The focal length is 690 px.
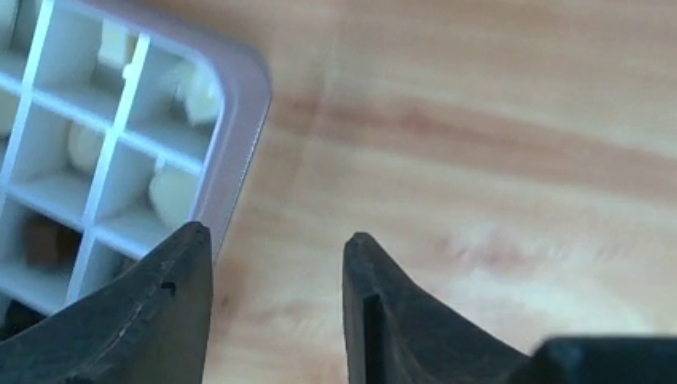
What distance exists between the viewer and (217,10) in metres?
0.315

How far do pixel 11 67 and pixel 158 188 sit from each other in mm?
84

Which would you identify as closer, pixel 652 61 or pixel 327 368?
pixel 652 61

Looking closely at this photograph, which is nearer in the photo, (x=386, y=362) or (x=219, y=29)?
(x=386, y=362)

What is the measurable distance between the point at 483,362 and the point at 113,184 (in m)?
0.239

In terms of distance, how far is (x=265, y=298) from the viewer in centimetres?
34.3

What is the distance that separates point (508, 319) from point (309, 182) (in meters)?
0.111

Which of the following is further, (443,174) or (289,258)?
(289,258)

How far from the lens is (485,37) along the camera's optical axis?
0.964 ft

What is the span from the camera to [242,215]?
1.101ft

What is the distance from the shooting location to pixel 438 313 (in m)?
0.096

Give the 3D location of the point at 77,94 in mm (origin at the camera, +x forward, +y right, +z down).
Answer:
(290, -114, -42)

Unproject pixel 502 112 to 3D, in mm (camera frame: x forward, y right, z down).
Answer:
(299, 71, -35)

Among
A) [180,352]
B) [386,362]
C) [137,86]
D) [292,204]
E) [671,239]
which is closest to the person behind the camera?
[386,362]

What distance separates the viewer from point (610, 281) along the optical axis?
0.306 m

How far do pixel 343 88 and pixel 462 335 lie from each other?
9.21 inches

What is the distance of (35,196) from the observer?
29.4cm

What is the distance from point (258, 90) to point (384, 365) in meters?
0.240

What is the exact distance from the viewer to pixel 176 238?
0.134 meters

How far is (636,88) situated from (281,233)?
0.558 ft

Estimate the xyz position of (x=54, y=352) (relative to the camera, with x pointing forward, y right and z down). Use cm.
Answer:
(7.9, -3.3, 1.9)

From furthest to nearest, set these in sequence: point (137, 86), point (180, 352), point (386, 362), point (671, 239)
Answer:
point (671, 239) → point (137, 86) → point (180, 352) → point (386, 362)

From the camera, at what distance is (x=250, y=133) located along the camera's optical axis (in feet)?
0.991
